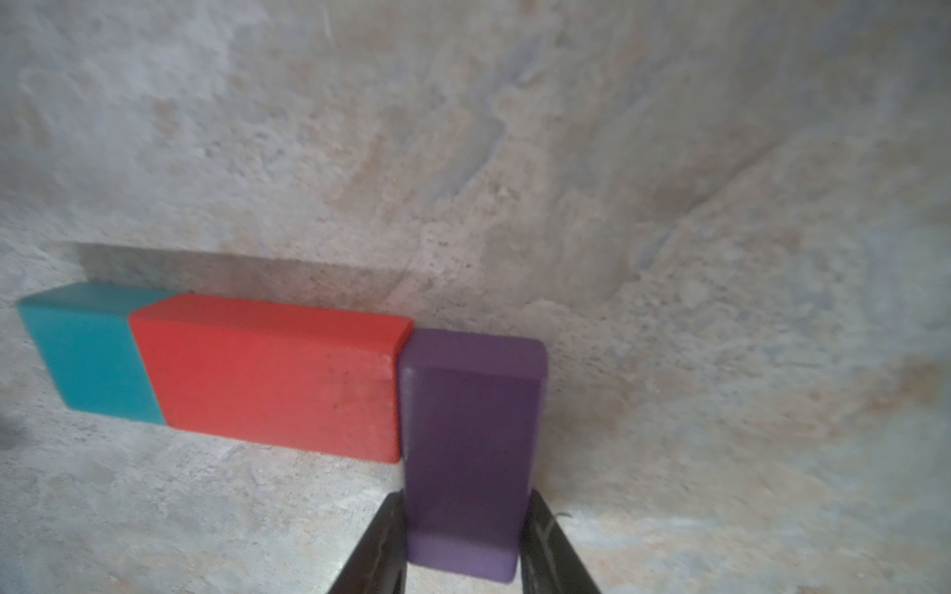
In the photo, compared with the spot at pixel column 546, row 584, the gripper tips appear higher.
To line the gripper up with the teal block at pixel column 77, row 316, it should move 8.8 centimeters to the left and 5.3 centimeters up.
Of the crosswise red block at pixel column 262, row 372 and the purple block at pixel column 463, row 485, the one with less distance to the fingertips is the purple block.
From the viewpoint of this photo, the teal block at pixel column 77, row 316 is 7.5 centimeters away.
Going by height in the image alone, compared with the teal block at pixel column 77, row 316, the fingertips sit lower.
